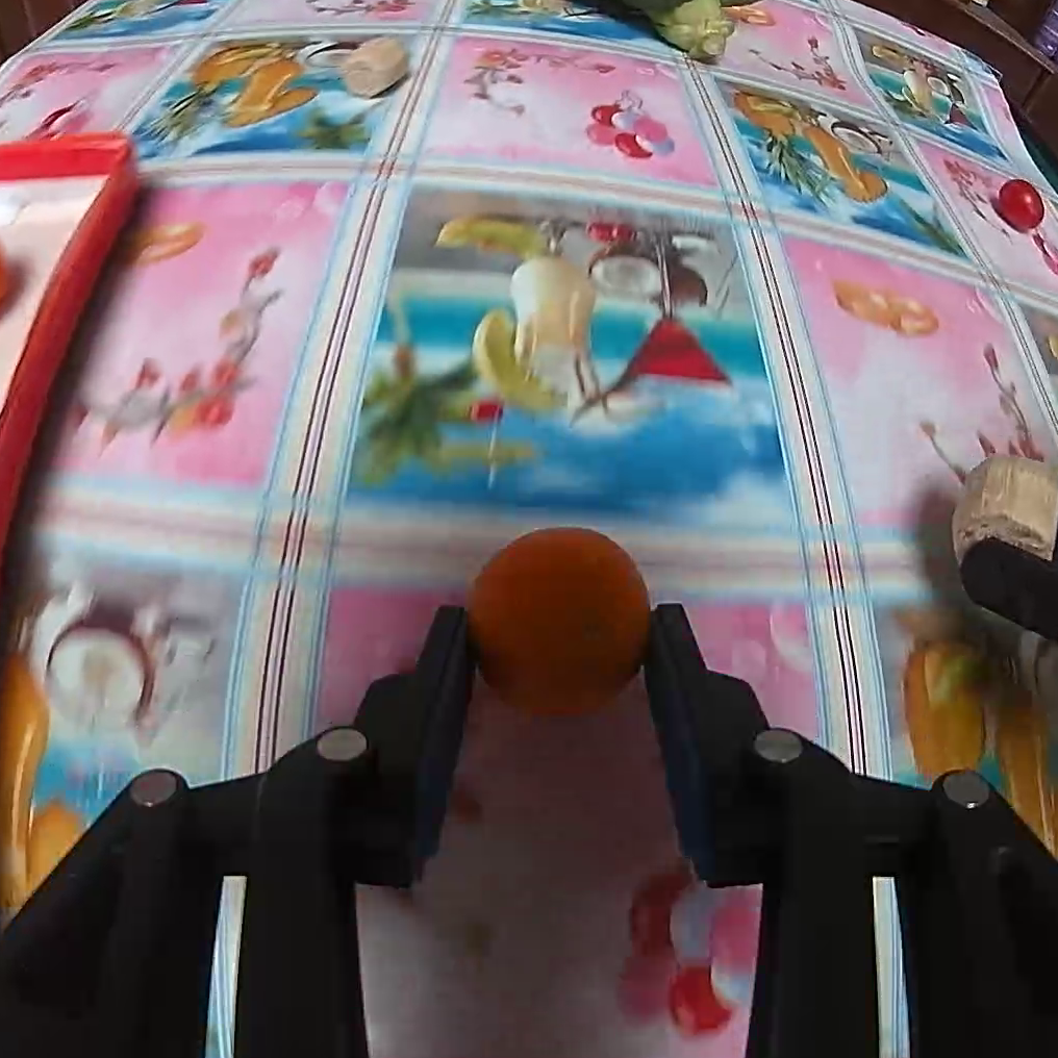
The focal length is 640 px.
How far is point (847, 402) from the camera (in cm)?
19.5
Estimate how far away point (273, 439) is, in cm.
15.7
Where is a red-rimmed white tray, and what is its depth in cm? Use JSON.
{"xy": [53, 203], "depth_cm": 18.1}
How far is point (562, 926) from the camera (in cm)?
11.0
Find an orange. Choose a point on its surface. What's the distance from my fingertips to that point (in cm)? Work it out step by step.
Where the fingertips would meet: pixel (555, 625), depth ≈ 13.1 cm
Orange: pixel (556, 612), depth ≈ 10.2 cm
Forward = object depth - fingertip depth = 10.2 - 13.1 = -2.9 cm
Right of the fingertips ≈ 0.0 cm
Down from the fingertips ≈ -1.0 cm
Straight-line distance = √(forward² + right² + down²) = √((-2.9)² + 0.0² + (-1.0)²) = 3.1 cm
